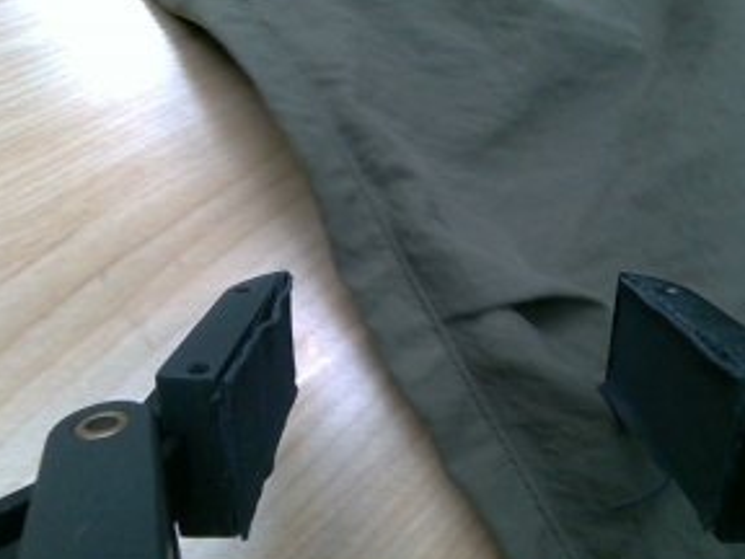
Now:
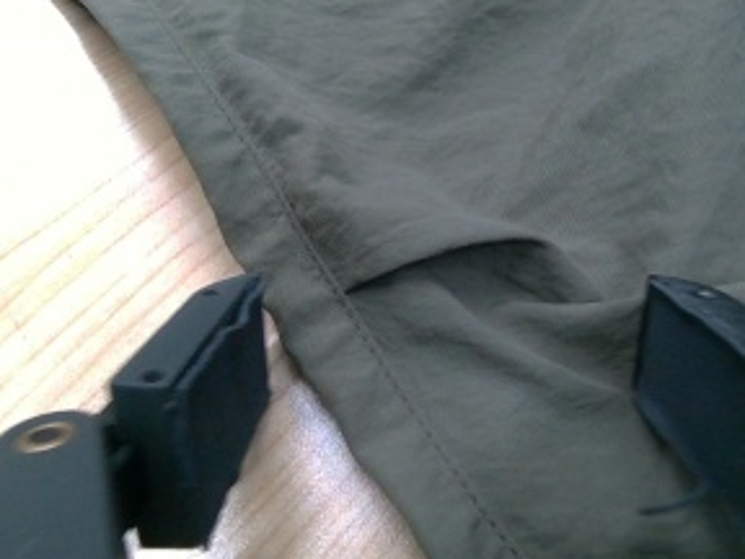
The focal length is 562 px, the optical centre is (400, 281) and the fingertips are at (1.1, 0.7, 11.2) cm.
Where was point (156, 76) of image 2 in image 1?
[287, 115]
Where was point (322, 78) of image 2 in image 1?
[414, 129]
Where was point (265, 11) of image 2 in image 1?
[371, 64]
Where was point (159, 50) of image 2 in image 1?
[288, 91]
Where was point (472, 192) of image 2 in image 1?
[535, 246]
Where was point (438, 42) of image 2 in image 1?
[514, 106]
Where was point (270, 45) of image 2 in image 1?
[376, 96]
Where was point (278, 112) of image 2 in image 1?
[391, 159]
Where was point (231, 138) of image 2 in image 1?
[347, 176]
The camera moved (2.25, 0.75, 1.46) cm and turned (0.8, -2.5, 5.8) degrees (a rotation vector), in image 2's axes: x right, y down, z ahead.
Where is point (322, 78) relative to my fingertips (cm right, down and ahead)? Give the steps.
Same point in image 1: (414, 129)
Lens distortion: small
With the camera's turn undone = (414, 129) rotated by (-0.8, 2.5, -5.8) degrees = (423, 135)
Shift in x = 423 - 322 = 101 px
Pixels from centre = 423 - 400 = 23 px
Depth = (focal length × move right - pixels from centre × move ahead) / shift = (562 × 2.25 - 23 × 1.46) / 101 = (1264.5 - 33.58) / 101 = 1230.92 / 101 = 12.2 cm
Right of the camera = (x - centre x) × depth / focal length = (322 - 400) × 12.2 / 562 = -1.7 cm
Down from the camera = (y - centre y) × depth / focal length = (78 - 281) × 12.2 / 562 = -4.4 cm
Offset = (right, down, depth) - fingertips = (-1.7, -4.4, 12.2) - (1.1, 0.7, 11.2) = (-2.8, -5.1, 1.0) cm
Between the fingers? no
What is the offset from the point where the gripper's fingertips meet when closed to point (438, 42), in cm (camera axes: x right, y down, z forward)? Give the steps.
Same point in image 1: (514, 106)
Lens distortion: small
With the camera's turn undone = (514, 106) rotated by (-0.8, 2.5, -5.8) degrees = (521, 101)
Shift in x = 521 - 438 = 83 px
Pixels from centre = 521 - 400 = 121 px
Depth = (focal length × move right - pixels from centre × move ahead) / shift = (562 × 2.25 - 121 × 1.46) / 83 = (1264.5 - 176.66) / 83 = 1087.84 / 83 = 13.1 cm
Right of the camera = (x - centre x) × depth / focal length = (438 - 400) × 13.1 / 562 = 0.9 cm
Down from the camera = (y - centre y) × depth / focal length = (42 - 281) × 13.1 / 562 = -5.6 cm
Offset = (right, down, depth) - fingertips = (0.9, -5.6, 13.1) - (1.1, 0.7, 11.2) = (-0.2, -6.3, 1.9) cm
Between the fingers? no
